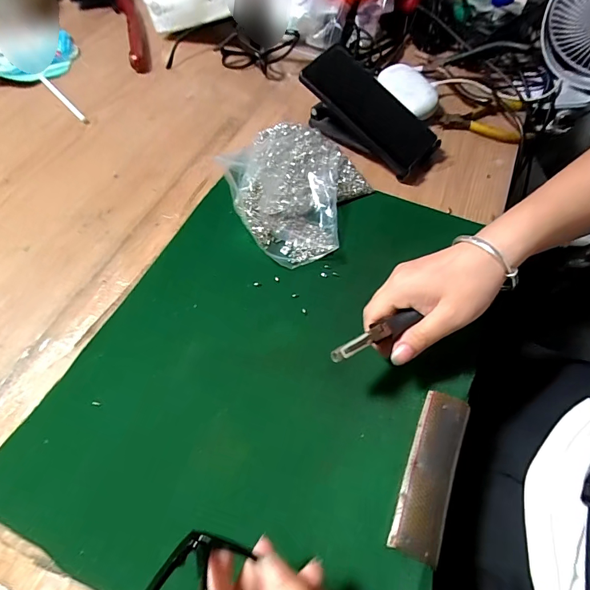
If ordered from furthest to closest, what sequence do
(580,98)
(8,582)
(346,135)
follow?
1. (580,98)
2. (346,135)
3. (8,582)

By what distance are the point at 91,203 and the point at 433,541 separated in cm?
44.7

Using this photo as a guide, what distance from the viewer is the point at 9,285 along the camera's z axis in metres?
0.362

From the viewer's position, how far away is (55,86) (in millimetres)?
519

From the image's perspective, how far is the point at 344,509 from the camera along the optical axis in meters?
0.275

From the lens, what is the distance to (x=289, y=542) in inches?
10.33

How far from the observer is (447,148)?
0.463 meters

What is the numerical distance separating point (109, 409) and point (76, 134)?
372mm

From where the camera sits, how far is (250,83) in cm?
54.3

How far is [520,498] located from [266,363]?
0.246 m

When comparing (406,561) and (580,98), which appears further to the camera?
(580,98)

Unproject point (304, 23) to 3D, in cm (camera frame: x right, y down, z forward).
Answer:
(1.5, -39.6, 54.9)

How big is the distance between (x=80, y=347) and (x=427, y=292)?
0.295 meters

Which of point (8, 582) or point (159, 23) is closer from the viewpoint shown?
point (8, 582)

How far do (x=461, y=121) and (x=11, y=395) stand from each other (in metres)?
0.573

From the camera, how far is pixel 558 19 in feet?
1.635

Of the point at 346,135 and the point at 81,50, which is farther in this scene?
the point at 81,50

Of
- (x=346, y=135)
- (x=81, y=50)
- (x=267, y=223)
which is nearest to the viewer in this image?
(x=267, y=223)

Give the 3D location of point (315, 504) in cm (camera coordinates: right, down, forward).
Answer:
(1.5, 15.4, 27.7)

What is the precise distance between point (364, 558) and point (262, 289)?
0.227 meters

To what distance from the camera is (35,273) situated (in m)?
0.369

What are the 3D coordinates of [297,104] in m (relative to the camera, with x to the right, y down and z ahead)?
(0.003, -0.246, 0.487)

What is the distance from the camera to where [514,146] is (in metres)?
0.477
